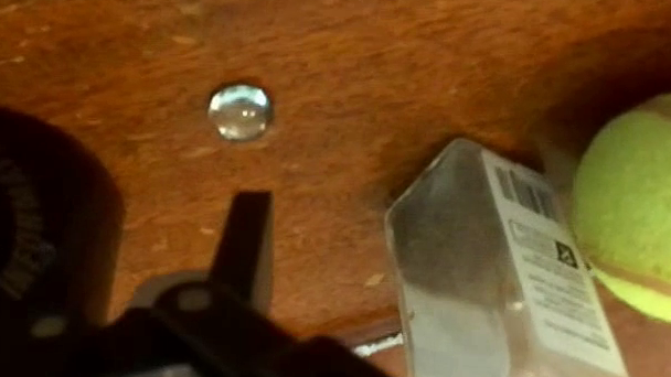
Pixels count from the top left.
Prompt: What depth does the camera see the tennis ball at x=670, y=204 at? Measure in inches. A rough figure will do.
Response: around 8 in

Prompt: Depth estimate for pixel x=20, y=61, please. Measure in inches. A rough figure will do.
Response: around 9 in

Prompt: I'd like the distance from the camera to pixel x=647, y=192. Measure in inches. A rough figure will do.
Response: around 8 in

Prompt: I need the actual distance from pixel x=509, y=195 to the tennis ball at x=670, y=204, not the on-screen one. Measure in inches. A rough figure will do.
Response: around 2 in

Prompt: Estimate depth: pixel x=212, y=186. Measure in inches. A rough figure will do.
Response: around 10 in

